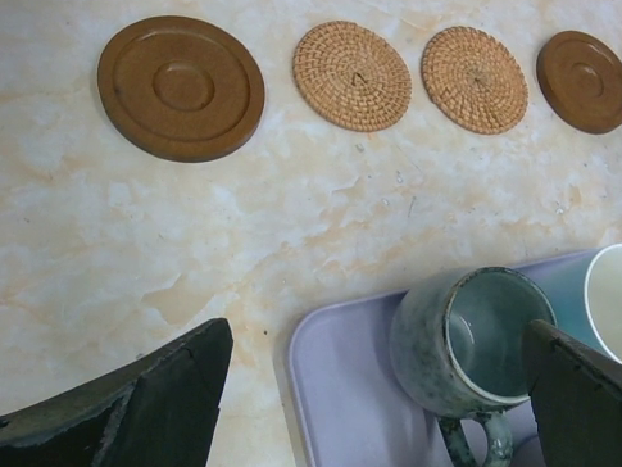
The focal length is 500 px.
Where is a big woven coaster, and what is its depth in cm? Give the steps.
Position in the image: (350, 76)
Opposite edges: (307, 33), (395, 121)
Apparent size = √((395 - 307)² + (121 - 33)²) = 124 px
Actual size ≈ 9.8 cm
Depth = focal length × actual size / apparent size = 500 × 9.8 / 124 = 39.5 cm
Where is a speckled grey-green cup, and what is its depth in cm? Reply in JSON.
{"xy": [459, 322], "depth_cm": 36.3}
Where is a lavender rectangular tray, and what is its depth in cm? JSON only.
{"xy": [376, 448], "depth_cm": 33.2}
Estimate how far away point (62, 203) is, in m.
0.306
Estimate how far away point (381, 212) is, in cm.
38.2
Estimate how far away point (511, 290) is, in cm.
31.6
